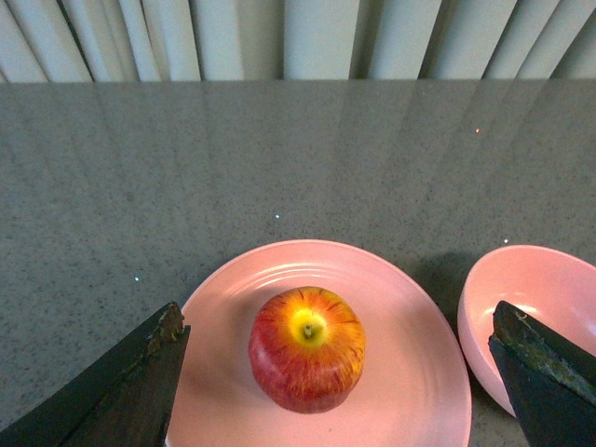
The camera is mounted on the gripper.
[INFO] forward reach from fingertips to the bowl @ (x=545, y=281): 15.1 centimetres
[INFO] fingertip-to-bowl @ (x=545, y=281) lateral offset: Right 18.5 centimetres
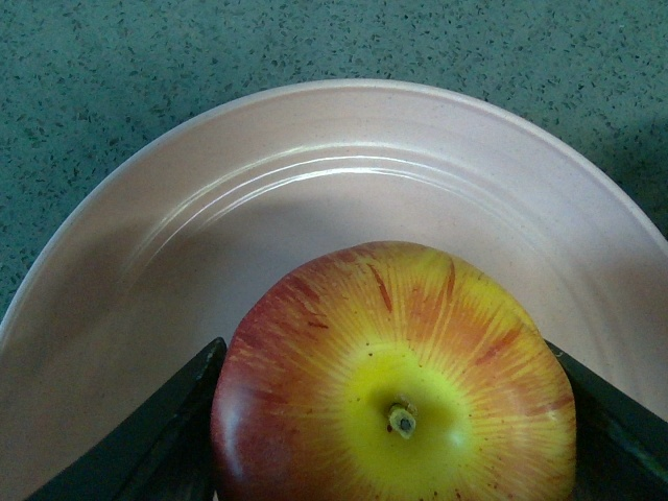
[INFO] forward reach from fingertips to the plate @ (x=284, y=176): 5.6 centimetres
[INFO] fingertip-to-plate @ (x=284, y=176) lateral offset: Left 2.5 centimetres
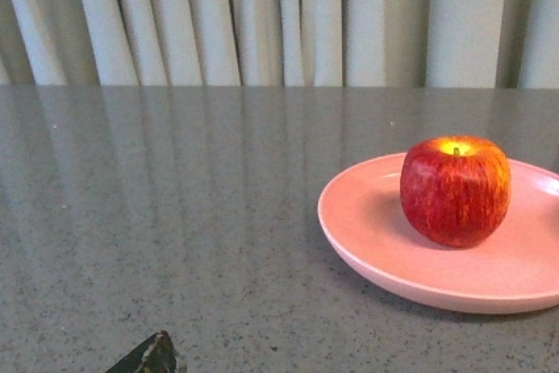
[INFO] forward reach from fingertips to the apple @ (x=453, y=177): 20.6 centimetres
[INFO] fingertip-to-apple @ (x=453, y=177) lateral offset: Right 6.0 centimetres
